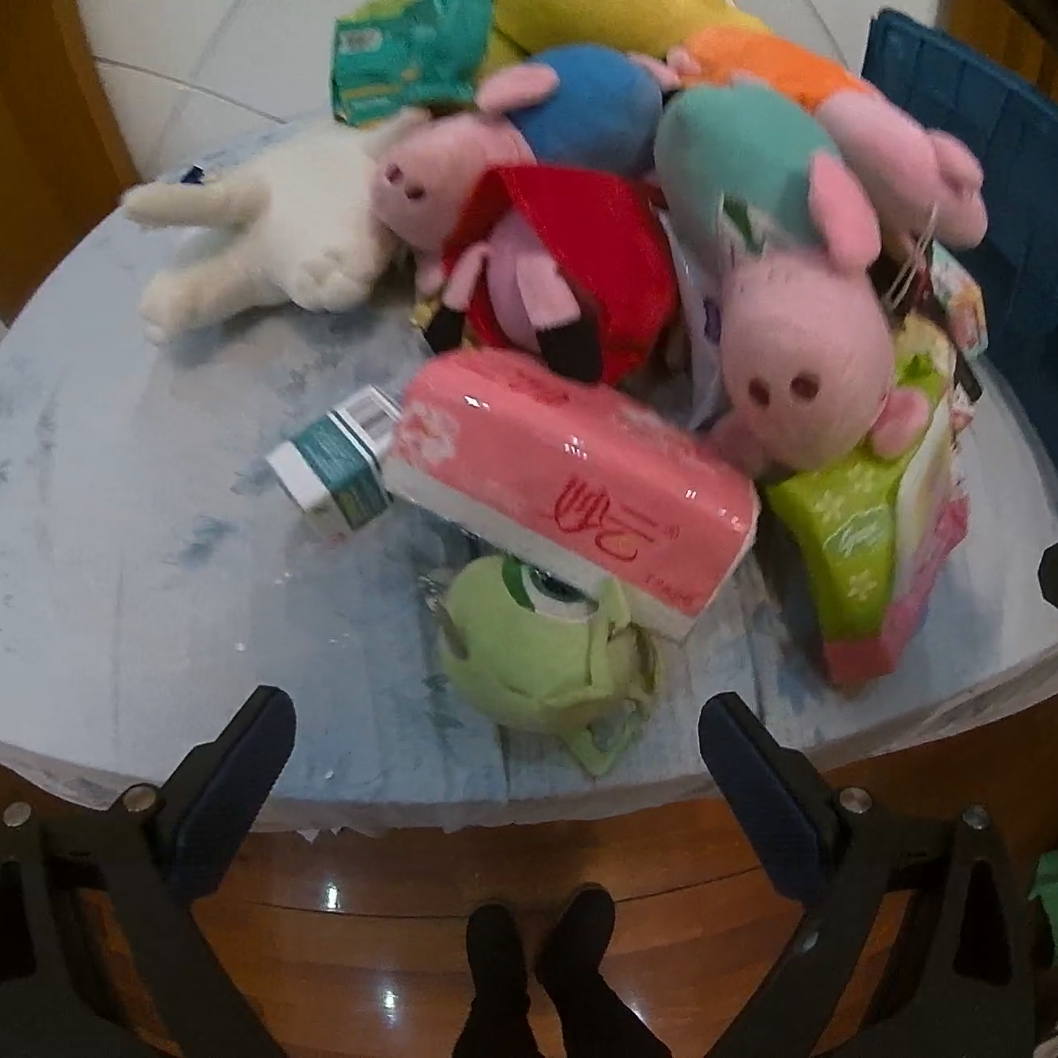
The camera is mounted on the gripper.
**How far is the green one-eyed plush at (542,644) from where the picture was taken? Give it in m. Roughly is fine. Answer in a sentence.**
The green one-eyed plush at (542,644) lies at roughly 0.14 metres from the camera.

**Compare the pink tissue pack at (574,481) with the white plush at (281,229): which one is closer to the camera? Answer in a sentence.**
In the comparison between the pink tissue pack at (574,481) and the white plush at (281,229), the closer to the camera is the pink tissue pack.

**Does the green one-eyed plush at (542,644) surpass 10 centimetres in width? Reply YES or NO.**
NO

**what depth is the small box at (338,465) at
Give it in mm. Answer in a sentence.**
Seen from the camera, the small box at (338,465) lies at a depth of 189 millimetres.

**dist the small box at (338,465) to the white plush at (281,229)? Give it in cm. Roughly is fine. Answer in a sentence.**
The small box at (338,465) and the white plush at (281,229) are 14 centimetres apart.

